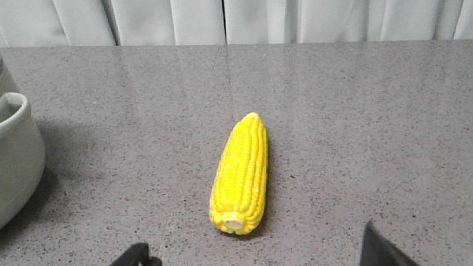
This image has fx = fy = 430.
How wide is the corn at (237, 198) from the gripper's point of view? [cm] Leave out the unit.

4.8

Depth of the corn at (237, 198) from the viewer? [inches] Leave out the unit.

14.9

